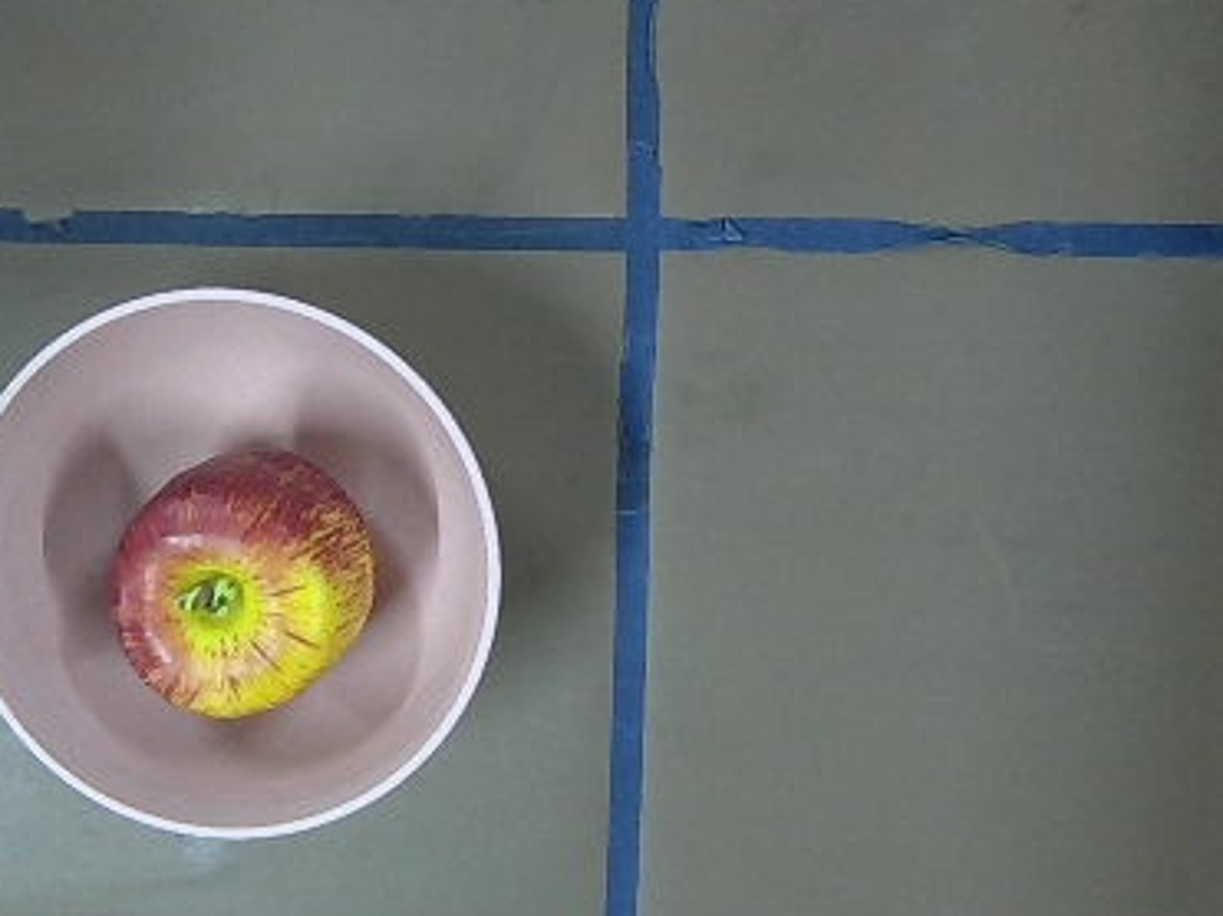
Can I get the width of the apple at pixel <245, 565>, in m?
0.07 metres.
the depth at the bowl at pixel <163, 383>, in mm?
460 millimetres.
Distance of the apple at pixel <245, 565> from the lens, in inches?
16 inches.
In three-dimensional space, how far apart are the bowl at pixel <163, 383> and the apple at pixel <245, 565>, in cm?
9 centimetres.
